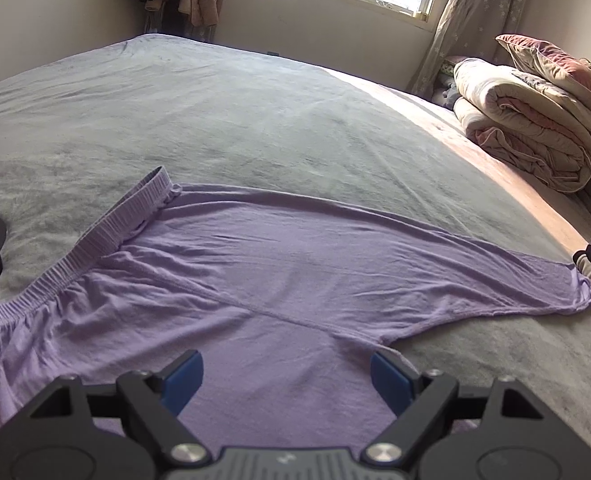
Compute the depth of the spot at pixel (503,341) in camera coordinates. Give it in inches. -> ~10.6 in
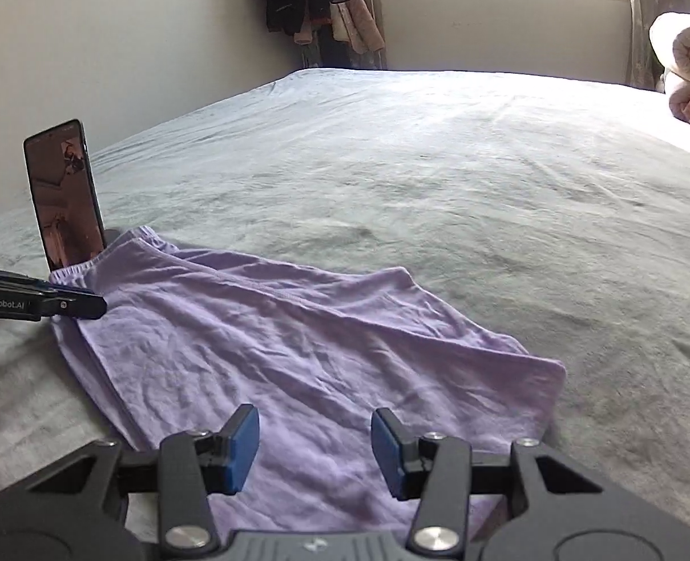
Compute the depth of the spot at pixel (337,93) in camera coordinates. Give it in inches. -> ~45.8 in
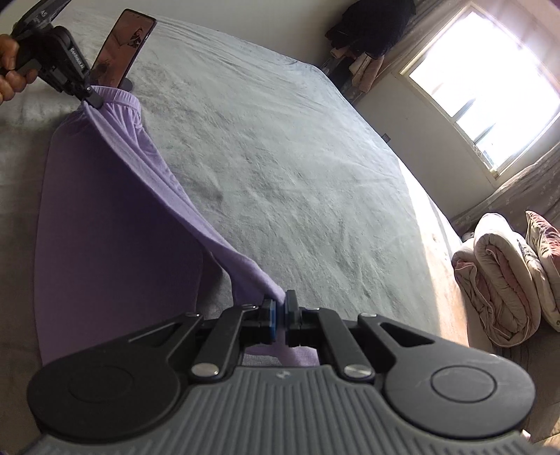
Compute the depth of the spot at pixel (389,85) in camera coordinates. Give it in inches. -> ~84.7 in
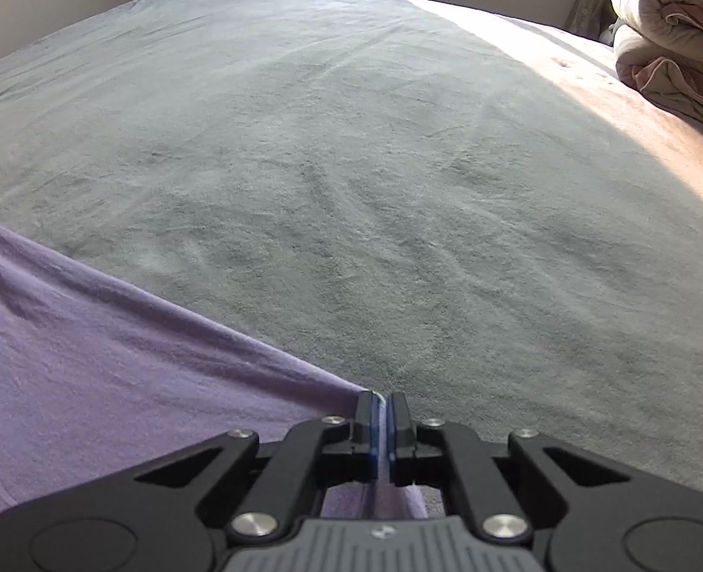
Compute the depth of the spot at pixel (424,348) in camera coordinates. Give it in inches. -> ~7.3 in
